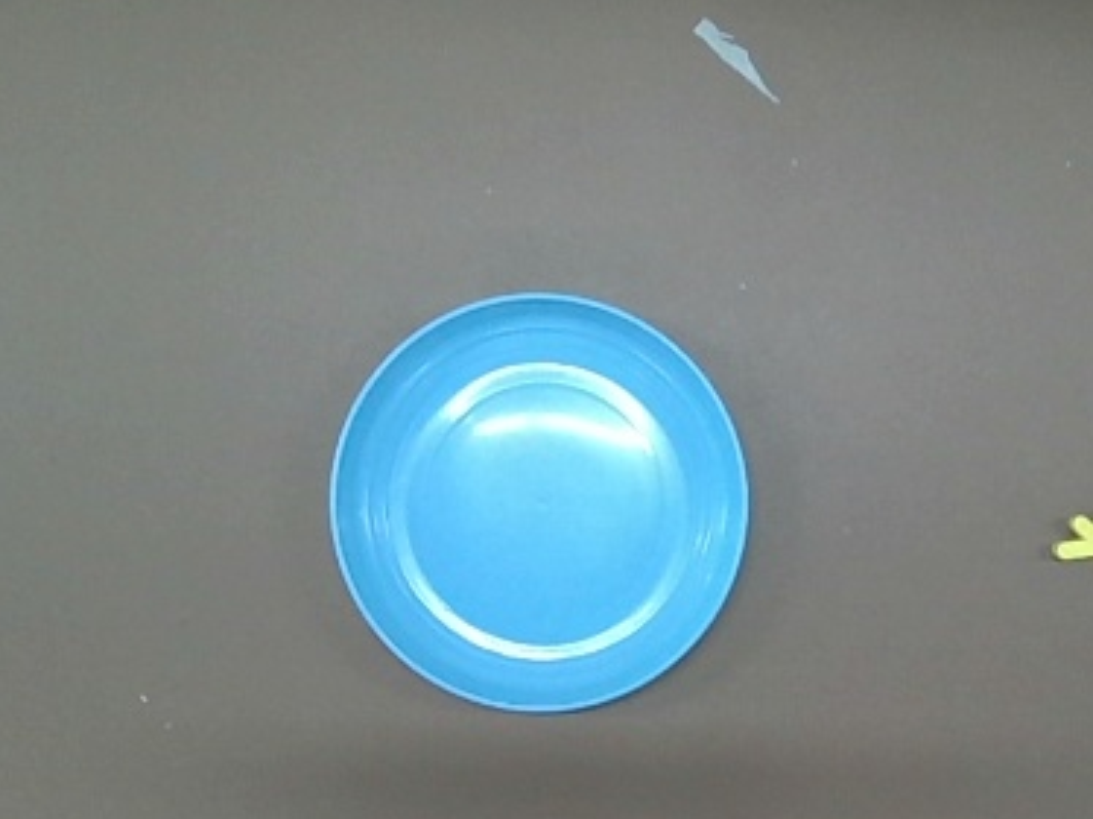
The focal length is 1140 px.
[request] The blue plate at (536, 472): how wide? Round it.
[reply] I'd estimate 20 cm.
[request] how far away is the blue plate at (536, 472) from the camera in this shot
Round it.
[reply] Looks like 55 cm.
